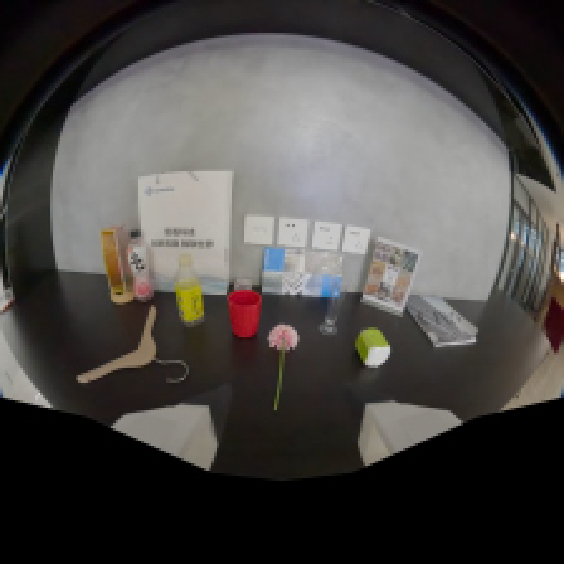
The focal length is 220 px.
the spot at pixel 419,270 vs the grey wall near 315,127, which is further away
The spot at pixel 419,270

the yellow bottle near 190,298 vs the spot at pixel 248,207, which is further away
The spot at pixel 248,207

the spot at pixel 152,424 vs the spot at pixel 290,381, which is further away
The spot at pixel 290,381

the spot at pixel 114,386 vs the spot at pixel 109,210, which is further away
The spot at pixel 109,210

